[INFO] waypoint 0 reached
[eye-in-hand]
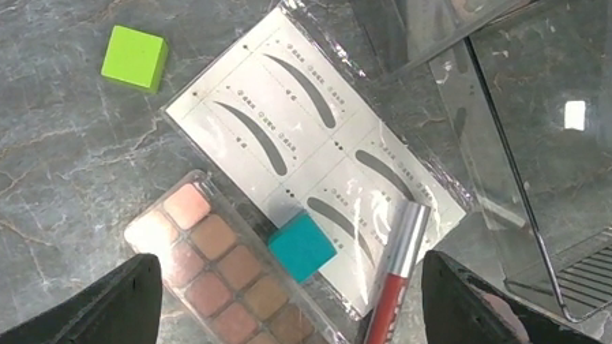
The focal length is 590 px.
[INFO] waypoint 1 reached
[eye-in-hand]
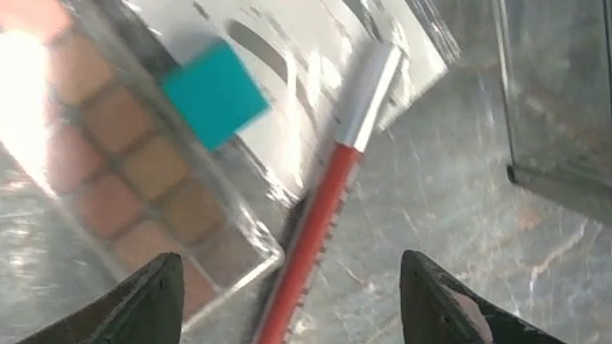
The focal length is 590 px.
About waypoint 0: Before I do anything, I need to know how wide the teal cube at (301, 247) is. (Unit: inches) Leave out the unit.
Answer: 1.0
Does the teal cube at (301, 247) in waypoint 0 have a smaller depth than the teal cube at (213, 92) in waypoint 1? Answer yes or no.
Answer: No.
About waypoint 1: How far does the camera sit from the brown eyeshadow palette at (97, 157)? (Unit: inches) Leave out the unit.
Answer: 7.9
